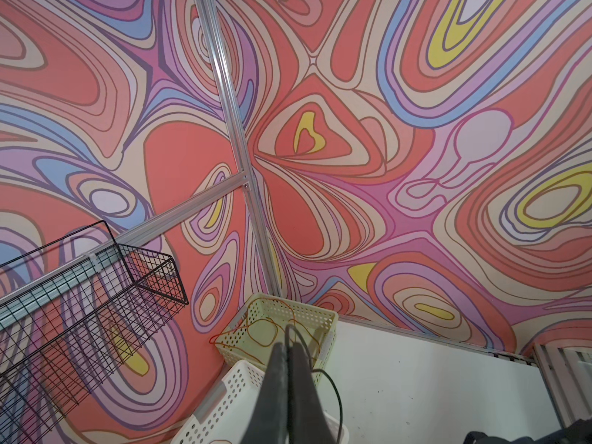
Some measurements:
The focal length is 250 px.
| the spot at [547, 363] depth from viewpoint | 592 millimetres. |
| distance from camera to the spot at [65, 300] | 405 millimetres. |
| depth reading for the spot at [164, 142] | 551 millimetres. |
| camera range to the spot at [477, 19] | 428 millimetres. |
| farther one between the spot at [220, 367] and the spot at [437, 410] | The spot at [220, 367]. |
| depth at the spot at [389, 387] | 597 millimetres. |
